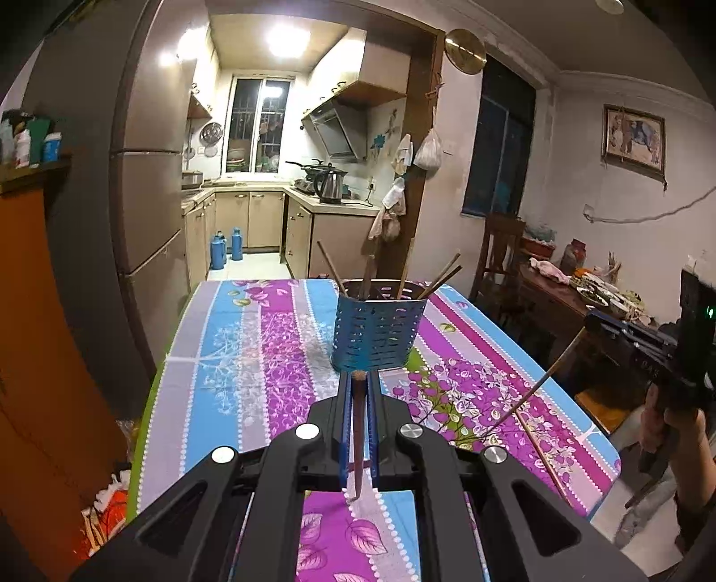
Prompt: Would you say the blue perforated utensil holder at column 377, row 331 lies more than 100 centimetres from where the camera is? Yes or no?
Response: No

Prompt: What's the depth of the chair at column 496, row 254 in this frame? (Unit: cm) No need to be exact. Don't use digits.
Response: One hundred ninety-nine centimetres

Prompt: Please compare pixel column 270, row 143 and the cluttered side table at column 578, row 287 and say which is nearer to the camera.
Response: The cluttered side table at column 578, row 287

